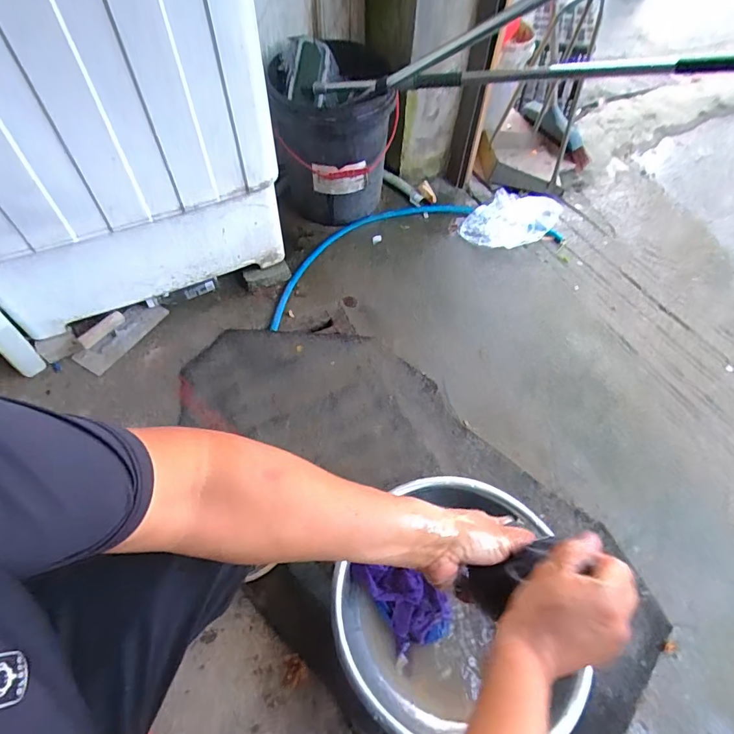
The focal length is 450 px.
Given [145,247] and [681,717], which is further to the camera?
[145,247]

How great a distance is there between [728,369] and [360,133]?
3.707 feet

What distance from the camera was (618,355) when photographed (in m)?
1.15

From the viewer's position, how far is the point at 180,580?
39.5cm

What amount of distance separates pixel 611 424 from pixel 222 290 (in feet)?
3.38

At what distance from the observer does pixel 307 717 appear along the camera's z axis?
74.2cm

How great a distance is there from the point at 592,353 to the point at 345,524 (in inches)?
38.37

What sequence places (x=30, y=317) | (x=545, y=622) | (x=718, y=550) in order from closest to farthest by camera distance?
1. (x=545, y=622)
2. (x=718, y=550)
3. (x=30, y=317)

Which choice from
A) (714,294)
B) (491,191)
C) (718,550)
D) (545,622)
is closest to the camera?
(545,622)

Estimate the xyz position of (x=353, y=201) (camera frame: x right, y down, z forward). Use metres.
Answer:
(-0.038, -0.471, 1.275)

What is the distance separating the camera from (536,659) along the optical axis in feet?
1.21

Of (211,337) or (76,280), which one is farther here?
(211,337)

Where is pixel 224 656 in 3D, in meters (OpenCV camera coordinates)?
(-0.250, 0.509, 0.785)

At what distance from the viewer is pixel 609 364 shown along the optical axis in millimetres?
1131

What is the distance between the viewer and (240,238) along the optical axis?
43.59 inches

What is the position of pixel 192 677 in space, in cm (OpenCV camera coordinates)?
(-29.8, 53.1, 76.3)

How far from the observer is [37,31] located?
63.8cm

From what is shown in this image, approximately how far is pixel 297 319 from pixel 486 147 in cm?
84.5

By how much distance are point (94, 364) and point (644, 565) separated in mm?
1277

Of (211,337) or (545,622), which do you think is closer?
(545,622)

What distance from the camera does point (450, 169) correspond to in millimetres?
1405

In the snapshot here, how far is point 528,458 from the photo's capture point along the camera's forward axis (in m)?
0.99

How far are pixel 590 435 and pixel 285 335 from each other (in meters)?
0.77
